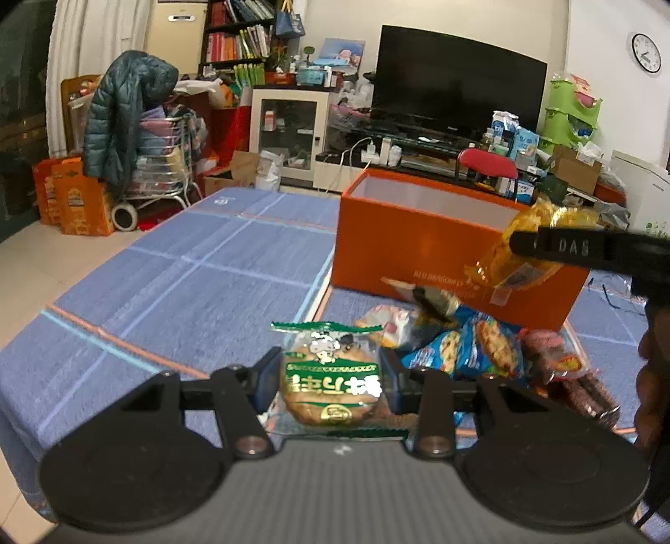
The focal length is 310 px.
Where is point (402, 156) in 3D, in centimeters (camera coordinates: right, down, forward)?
(31.0, -66.1, 156.6)

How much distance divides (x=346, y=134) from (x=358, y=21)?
96.8 cm

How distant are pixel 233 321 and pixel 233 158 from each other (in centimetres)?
149.2

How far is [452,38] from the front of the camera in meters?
1.298

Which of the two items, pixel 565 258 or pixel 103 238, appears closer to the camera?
pixel 565 258

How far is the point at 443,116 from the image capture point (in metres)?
1.567

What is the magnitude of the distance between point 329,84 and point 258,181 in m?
0.672

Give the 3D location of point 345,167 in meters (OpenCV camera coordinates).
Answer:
(0.005, -0.583, 1.548)

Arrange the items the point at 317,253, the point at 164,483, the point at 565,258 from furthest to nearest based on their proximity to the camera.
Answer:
1. the point at 317,253
2. the point at 565,258
3. the point at 164,483

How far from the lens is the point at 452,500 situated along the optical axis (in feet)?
0.151

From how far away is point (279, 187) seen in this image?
1671 mm

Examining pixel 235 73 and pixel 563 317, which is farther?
pixel 235 73

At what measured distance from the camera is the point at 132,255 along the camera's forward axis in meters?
0.350

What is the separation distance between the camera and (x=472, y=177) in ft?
4.936

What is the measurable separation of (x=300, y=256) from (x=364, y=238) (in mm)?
117

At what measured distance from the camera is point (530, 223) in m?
0.188

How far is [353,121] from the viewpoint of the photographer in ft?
5.129
